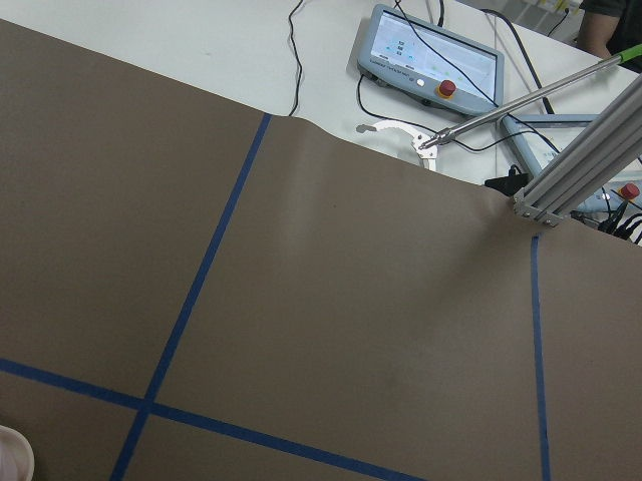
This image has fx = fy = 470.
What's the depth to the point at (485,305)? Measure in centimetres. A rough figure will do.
about 56 centimetres

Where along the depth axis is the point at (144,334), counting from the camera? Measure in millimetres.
about 446 millimetres

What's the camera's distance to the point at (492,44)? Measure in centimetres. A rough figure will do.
about 107 centimetres

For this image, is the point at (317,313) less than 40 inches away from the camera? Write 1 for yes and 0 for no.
1

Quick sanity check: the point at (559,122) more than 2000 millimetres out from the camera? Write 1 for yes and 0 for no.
0

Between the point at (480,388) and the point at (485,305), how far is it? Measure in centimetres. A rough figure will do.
about 10 centimetres

